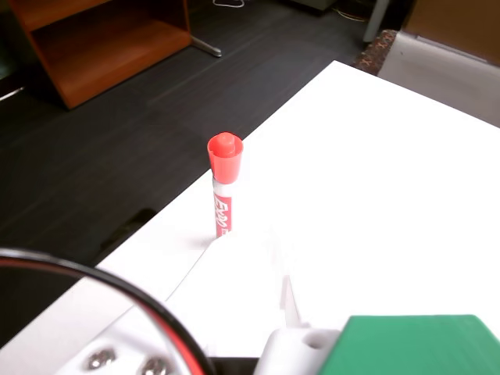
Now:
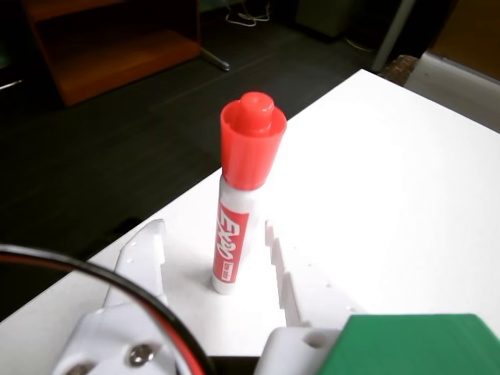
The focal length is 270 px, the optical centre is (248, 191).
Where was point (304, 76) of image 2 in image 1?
[296, 54]
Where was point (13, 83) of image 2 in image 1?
[15, 91]
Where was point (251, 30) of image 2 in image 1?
[240, 10]
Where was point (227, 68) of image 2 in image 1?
[219, 54]
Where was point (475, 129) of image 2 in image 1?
[431, 107]
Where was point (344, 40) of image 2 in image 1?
[334, 11]
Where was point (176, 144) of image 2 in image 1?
[178, 136]
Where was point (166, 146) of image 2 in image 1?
[168, 138]
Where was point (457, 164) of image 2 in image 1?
[411, 141]
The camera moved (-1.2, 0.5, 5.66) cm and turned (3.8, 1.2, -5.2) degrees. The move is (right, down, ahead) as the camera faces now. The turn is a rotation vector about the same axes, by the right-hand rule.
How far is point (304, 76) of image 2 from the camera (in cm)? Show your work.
Match in image 1: (296, 54)
Lens distortion: small
Without the rotation = (296, 54) rotated by (-3.8, -1.2, 5.2) degrees = (300, 81)
Disparity in y = 81 - 76 = 5 px, too small to triangulate
Depth by eye ≈ 150.3 cm
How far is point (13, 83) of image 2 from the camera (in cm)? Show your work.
Match in image 1: (15, 91)
Lens distortion: small
Without the rotation = (15, 91) rotated by (-3.8, -1.2, 5.2) degrees = (20, 89)
Disparity in x = 20 - 13 = 7 px, too small to triangulate
Depth by eye ≈ 119.5 cm
